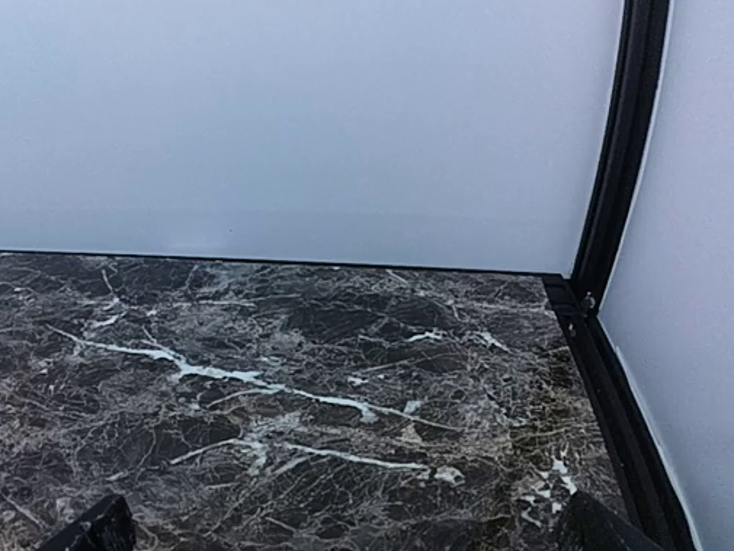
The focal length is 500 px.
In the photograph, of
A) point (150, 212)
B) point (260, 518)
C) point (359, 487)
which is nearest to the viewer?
point (260, 518)

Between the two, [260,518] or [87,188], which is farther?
[87,188]

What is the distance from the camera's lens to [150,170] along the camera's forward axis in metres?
0.442

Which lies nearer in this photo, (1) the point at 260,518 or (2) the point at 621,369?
(1) the point at 260,518

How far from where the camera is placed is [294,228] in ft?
1.546

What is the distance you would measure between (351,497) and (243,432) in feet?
0.257

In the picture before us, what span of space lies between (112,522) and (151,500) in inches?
7.21

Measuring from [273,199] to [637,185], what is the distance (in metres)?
0.340

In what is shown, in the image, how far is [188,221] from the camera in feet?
1.545

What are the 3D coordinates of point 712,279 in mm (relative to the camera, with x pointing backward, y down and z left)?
(-297, 3, -246)

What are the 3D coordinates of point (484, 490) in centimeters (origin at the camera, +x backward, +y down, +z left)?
(-25.5, 11.9, -6.6)

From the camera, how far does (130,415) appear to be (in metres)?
0.288

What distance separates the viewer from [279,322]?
0.379 meters

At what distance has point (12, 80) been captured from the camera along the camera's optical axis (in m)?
0.390

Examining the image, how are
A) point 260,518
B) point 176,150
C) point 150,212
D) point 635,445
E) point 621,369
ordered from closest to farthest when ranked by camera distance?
point 260,518 → point 635,445 → point 621,369 → point 176,150 → point 150,212

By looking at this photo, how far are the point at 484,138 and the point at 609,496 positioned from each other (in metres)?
0.303

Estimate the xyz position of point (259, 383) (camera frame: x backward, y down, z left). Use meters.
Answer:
(-0.322, 0.072, 0.071)

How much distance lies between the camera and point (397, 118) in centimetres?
41.3

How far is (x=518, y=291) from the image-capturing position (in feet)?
1.394

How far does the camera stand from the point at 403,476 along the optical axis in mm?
264

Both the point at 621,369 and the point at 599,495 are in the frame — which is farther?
the point at 621,369

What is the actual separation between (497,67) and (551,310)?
0.209 m

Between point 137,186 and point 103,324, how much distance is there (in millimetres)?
156
